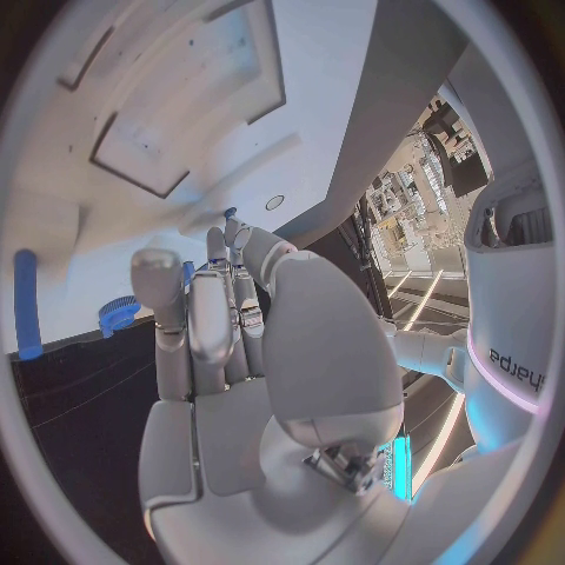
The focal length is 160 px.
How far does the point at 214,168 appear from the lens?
0.084 metres

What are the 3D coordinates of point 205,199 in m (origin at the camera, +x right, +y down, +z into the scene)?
(-0.052, -0.048, 0.103)

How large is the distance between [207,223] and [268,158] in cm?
6.9

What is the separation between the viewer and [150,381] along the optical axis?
56.9 centimetres

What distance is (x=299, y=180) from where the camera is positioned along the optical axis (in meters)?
0.153

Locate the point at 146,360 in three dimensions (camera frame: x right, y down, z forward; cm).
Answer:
(-64.5, 31.3, 59.2)

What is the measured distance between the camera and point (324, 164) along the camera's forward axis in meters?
0.145

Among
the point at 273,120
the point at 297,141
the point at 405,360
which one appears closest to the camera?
the point at 273,120

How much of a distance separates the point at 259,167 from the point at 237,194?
2.6cm

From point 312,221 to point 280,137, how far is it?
0.265 metres

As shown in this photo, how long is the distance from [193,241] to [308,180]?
134mm

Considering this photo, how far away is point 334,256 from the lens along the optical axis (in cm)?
68.5

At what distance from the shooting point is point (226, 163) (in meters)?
0.085

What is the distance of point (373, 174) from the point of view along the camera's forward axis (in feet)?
0.807

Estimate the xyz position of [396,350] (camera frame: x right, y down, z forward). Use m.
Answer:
(0.340, 0.155, 0.359)

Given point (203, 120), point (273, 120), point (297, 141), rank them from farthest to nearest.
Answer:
point (297, 141), point (273, 120), point (203, 120)

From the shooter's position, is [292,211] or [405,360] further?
[405,360]

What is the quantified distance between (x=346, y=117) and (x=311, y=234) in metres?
0.375

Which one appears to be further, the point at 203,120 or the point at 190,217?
the point at 190,217

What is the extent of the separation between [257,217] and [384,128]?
0.171 metres

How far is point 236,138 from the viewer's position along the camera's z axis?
0.240ft

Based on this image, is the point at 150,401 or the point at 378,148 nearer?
the point at 378,148

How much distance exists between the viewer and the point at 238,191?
0.376 ft
